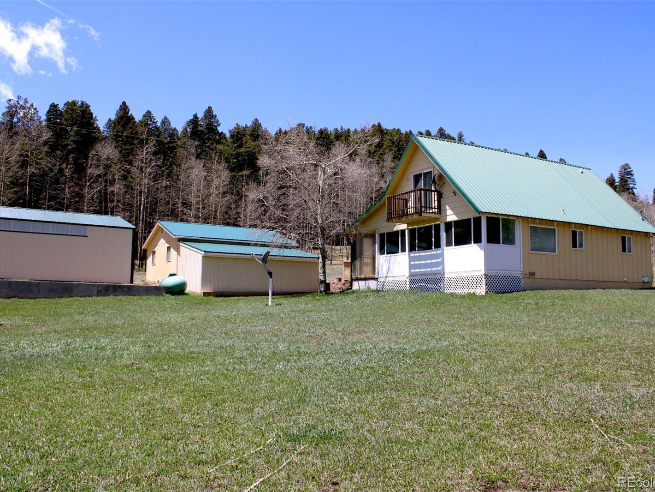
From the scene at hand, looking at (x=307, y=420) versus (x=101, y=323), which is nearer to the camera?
(x=307, y=420)

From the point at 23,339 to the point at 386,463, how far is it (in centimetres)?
945

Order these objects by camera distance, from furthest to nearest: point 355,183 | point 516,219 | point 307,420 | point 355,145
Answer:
point 355,183 → point 355,145 → point 516,219 → point 307,420

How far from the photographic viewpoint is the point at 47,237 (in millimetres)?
25704

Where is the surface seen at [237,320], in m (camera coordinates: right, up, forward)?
(-2.41, -1.98, 14.80)

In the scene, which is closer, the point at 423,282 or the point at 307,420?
the point at 307,420

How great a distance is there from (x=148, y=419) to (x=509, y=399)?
13.3ft

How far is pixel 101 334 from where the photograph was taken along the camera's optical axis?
12.3 m

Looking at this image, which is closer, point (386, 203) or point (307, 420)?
point (307, 420)

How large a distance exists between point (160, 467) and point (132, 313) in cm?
1336

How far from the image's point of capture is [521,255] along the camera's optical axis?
816 inches

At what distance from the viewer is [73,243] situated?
26305mm

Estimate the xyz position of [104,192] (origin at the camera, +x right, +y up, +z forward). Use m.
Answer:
(-19.06, 4.59, 47.08)

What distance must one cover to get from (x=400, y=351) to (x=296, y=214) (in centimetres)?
1634

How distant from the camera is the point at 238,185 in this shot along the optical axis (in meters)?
51.3

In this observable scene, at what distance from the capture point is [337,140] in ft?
179

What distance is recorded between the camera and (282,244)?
25.9m

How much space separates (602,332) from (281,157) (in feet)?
56.3

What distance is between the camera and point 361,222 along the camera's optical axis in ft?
85.4

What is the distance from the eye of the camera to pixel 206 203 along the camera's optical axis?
48.3 m

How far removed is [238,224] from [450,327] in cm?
3763

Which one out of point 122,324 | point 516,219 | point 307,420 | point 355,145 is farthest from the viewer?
point 355,145

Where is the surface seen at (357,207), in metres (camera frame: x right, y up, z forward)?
(2.72, 3.45, 49.55)
